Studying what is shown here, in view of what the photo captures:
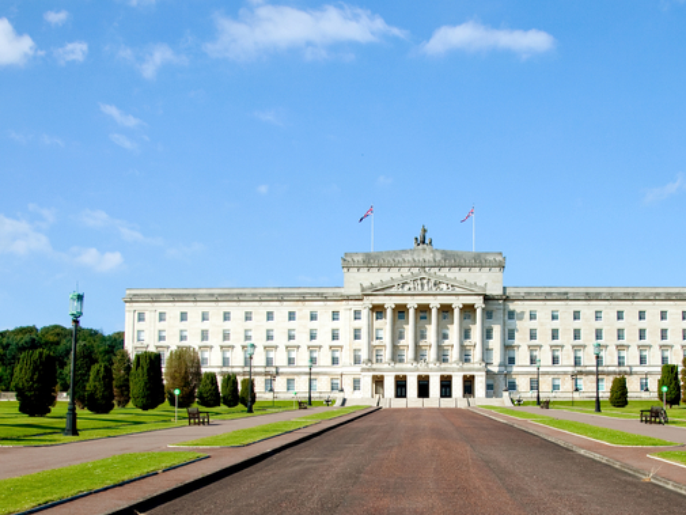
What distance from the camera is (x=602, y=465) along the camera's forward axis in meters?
18.0

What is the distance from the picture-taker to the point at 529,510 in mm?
11419

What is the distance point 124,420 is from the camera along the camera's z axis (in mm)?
47993

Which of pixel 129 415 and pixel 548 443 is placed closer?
pixel 548 443

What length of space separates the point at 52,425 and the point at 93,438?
32.1 ft

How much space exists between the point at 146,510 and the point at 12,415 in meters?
41.7

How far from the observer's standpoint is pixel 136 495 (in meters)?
12.8

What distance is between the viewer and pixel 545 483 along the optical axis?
14.8m

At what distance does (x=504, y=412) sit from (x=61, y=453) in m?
42.0

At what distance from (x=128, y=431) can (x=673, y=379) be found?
5108 cm

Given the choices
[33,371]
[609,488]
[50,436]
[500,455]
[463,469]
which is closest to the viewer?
[609,488]

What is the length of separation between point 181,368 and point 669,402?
46491 mm

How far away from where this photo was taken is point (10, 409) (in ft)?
198

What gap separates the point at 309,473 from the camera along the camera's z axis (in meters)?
16.9

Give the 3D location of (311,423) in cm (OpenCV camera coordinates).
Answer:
(-156, 872, 3855)

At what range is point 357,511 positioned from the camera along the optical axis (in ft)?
38.0

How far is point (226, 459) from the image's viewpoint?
751 inches

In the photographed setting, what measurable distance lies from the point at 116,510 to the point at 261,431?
19.7 m

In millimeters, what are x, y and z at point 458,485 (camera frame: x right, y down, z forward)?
(2331, 4598, 14457)

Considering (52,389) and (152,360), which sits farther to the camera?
(152,360)

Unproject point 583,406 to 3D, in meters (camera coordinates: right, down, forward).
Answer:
(25.93, 16.15, 76.58)

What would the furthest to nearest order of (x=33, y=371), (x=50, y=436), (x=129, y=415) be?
(x=129, y=415) → (x=33, y=371) → (x=50, y=436)

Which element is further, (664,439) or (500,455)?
(664,439)
